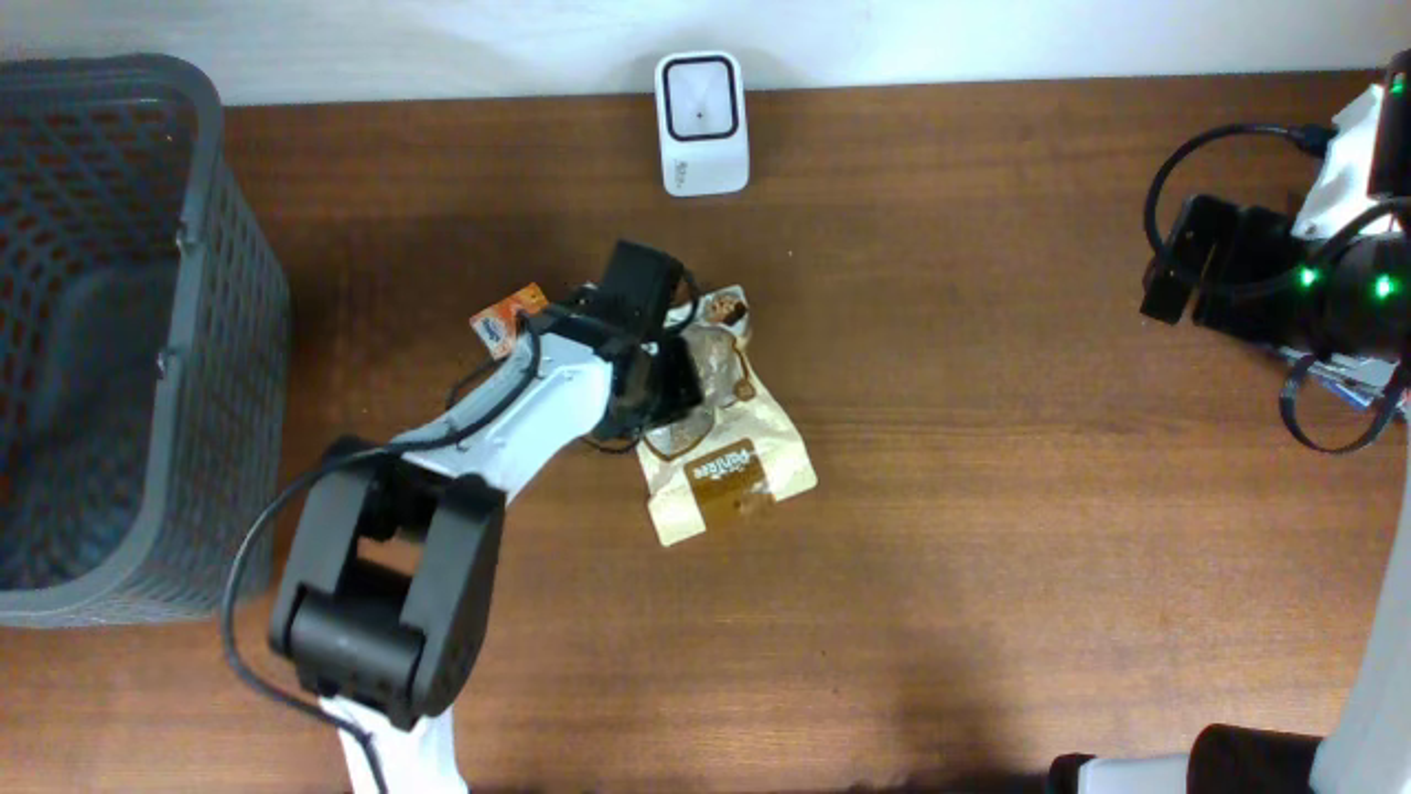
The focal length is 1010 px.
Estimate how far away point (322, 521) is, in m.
0.49
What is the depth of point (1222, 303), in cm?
51.4
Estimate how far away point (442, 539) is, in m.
0.48
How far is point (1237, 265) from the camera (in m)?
0.51
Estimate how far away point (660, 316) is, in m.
0.77
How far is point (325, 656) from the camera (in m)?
0.49
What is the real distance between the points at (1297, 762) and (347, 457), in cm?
46.2
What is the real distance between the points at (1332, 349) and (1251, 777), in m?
0.20
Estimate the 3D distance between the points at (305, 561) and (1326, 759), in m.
0.47
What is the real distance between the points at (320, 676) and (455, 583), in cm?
9.4
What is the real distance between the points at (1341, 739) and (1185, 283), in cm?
23.5
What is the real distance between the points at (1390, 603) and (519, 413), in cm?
42.1
